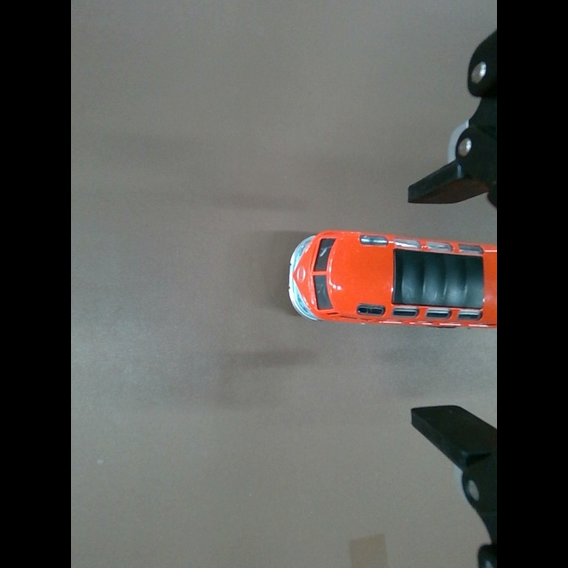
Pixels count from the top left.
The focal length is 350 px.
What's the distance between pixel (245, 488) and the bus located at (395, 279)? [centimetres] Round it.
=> Approx. 14 centimeters
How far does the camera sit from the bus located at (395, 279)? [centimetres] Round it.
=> Approx. 16 centimeters
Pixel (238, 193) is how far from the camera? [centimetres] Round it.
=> Approx. 21 centimeters
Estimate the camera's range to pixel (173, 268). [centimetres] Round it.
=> Approx. 20 centimeters
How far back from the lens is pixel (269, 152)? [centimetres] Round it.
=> Approx. 21 centimeters
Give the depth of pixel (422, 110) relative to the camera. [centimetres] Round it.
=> Approx. 23 centimeters
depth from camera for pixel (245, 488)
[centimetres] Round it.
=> Approx. 20 centimeters
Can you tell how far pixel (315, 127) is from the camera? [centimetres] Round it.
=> Approx. 22 centimeters
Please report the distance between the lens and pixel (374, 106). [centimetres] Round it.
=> Approx. 23 centimeters
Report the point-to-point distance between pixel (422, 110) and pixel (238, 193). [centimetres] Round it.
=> Approx. 14 centimeters
